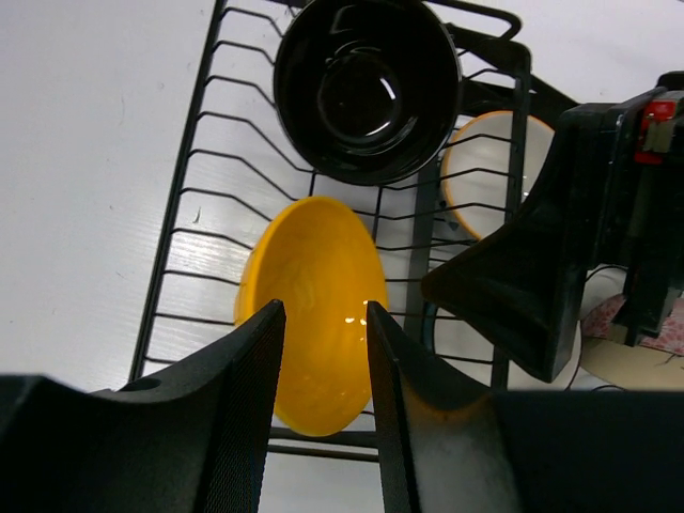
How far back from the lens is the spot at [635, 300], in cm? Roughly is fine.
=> Its depth is about 16 cm.
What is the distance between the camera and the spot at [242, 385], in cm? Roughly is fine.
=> 9 cm from the camera.
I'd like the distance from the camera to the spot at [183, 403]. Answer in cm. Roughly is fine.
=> The spot at [183, 403] sits about 6 cm away.
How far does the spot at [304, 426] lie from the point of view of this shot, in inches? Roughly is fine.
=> Maybe 8 in.
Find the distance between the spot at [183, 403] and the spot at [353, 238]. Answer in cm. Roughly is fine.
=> It comes to 21 cm.
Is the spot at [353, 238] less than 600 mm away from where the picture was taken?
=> Yes.
